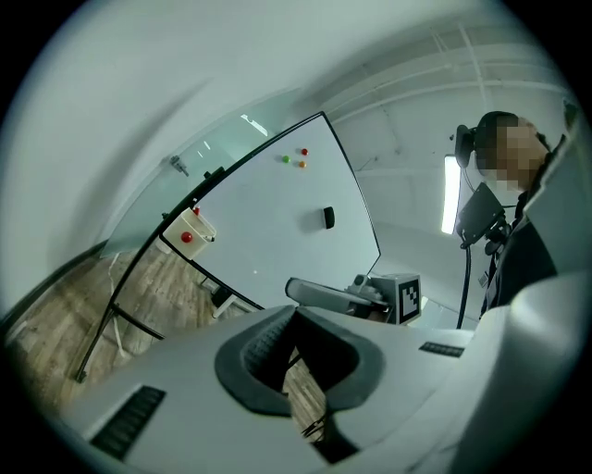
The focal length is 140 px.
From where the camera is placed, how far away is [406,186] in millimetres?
2137

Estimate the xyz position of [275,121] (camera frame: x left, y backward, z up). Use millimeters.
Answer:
(233, -1314, 1294)

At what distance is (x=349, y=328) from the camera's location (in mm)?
69

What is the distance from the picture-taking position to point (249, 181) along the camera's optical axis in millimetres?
484

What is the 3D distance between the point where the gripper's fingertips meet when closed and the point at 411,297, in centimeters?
15.0

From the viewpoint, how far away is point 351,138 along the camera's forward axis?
7.537ft

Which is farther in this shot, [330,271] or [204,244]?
[330,271]

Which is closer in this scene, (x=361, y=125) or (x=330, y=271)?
(x=330, y=271)

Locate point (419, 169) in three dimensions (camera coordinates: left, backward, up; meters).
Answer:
(-2.068, -1.753, 1.108)

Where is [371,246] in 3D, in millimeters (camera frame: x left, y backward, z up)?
(-591, -1013, -84)

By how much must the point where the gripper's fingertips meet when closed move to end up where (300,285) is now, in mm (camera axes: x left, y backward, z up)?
(3, -39, -1)

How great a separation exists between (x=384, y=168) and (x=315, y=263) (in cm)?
260.1

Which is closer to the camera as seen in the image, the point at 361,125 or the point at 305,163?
the point at 305,163

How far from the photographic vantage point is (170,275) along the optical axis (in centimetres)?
129.1

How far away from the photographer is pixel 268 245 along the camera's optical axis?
583mm

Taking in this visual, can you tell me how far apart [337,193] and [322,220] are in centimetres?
16.9

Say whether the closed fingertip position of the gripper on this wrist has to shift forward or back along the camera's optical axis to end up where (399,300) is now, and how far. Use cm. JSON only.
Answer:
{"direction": "forward", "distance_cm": 2.7}

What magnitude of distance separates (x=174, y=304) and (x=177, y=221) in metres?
1.377

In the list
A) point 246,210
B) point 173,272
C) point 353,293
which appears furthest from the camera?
point 173,272

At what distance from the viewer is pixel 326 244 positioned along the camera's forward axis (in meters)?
0.754

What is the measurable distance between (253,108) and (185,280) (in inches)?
83.18

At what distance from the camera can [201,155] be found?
2.955 ft

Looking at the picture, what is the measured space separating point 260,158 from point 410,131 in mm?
2485

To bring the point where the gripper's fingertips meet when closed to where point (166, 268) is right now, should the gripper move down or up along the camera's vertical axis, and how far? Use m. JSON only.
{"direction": "down", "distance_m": 0.343}

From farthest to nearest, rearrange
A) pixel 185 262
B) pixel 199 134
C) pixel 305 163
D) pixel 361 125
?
pixel 361 125, pixel 185 262, pixel 199 134, pixel 305 163

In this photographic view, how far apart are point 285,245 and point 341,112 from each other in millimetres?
2847

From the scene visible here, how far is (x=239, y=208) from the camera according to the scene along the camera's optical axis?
1.605 feet
